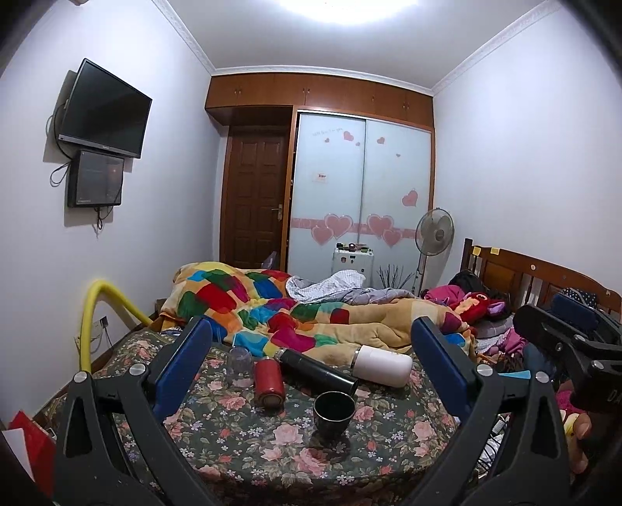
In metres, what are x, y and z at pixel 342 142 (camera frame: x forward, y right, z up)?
(2.292, 0.323, 1.120)

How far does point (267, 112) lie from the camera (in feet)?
7.727

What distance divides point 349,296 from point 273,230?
6.870ft

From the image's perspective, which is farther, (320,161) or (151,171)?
(320,161)

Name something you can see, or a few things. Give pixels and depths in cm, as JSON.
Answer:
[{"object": "dark floral cloth", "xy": [241, 440], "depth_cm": 32.6}, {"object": "small dark metal cup", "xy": [334, 415], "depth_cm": 37.1}]

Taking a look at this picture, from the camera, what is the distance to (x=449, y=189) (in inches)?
79.62

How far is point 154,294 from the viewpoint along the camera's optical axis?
1.672m

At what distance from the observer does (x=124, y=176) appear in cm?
115.9

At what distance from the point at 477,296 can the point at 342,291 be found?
778 millimetres

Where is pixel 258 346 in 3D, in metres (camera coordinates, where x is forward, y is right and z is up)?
(0.778, -0.185, -0.335)

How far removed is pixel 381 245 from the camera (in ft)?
8.025

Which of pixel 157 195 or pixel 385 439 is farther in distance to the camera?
pixel 157 195

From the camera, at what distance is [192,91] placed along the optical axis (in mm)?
1781

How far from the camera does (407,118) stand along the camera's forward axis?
7.247 ft

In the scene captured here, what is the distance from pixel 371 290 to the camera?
117.5cm

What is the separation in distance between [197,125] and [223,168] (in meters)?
0.837

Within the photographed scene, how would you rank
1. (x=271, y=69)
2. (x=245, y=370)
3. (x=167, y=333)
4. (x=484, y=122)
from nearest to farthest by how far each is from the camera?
(x=245, y=370)
(x=167, y=333)
(x=484, y=122)
(x=271, y=69)

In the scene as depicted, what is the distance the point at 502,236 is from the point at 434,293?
0.653 metres
